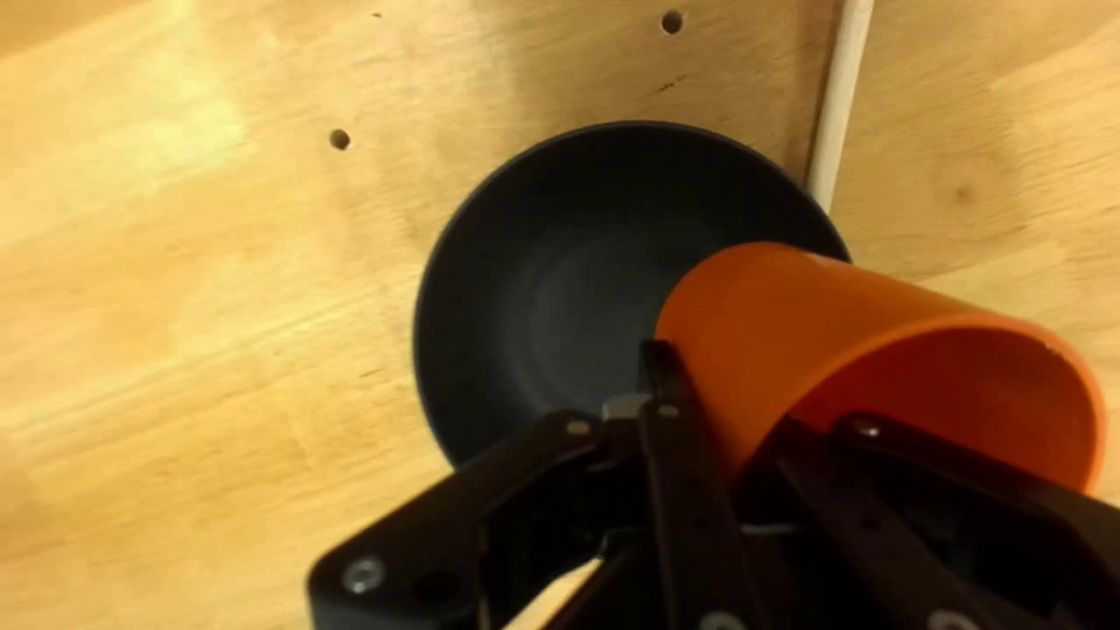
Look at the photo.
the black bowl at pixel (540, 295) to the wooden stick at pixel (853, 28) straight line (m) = 0.175
